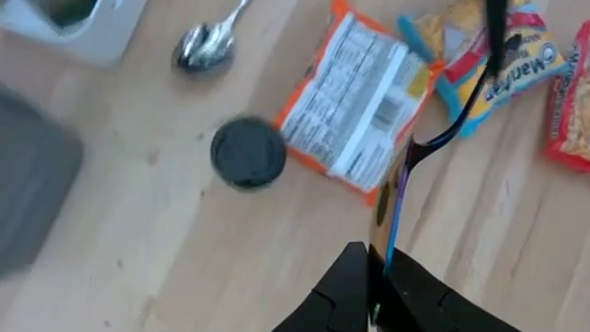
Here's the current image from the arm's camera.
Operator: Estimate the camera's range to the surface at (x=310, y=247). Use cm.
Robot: That's 33.5cm.
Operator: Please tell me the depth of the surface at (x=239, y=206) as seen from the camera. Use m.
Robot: It's about 0.331m away.
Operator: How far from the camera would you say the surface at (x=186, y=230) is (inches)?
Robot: It's 12.8in away.
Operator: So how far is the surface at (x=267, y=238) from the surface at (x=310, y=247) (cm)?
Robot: Close to 3.9cm.
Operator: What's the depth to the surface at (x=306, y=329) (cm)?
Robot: 5.9cm, roughly.
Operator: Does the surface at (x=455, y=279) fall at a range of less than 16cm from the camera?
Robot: No.
